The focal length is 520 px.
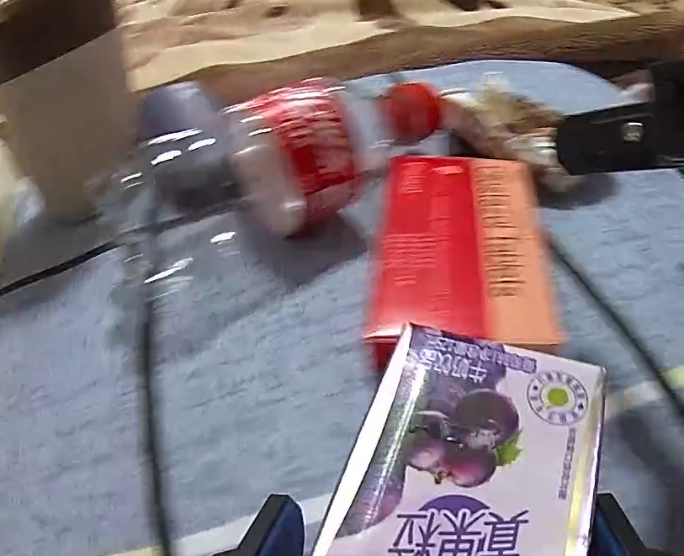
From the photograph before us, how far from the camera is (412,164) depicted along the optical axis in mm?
227

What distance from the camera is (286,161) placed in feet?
0.638

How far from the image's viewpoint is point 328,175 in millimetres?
198

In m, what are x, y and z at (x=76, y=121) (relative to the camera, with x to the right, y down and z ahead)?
(-0.141, -0.085, 0.237)

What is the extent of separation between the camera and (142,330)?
0.194 metres

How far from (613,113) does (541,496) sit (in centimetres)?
10.9

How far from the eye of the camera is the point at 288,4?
0.828 metres

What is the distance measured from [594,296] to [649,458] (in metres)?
0.069

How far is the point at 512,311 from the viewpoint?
0.154 meters

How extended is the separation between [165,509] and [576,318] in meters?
0.151

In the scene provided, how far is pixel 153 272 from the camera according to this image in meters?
0.220

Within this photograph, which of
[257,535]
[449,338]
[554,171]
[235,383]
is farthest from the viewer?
[554,171]

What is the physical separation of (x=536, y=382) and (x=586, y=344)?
0.063 metres

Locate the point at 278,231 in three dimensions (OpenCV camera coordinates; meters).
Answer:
(-0.027, -0.020, 0.220)

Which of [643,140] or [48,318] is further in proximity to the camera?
[48,318]

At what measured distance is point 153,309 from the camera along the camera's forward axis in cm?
20.2

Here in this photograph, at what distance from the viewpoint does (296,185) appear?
19.8 centimetres

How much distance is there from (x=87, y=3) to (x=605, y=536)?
0.953 ft

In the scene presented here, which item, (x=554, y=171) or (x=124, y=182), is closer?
(x=124, y=182)

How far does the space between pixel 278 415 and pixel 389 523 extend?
7.0 centimetres

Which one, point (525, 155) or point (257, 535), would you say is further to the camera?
point (525, 155)

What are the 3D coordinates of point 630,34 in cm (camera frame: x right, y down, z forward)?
(31.0, -30.1, 48.5)

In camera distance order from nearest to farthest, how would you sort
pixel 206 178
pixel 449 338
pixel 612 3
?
pixel 449 338, pixel 206 178, pixel 612 3
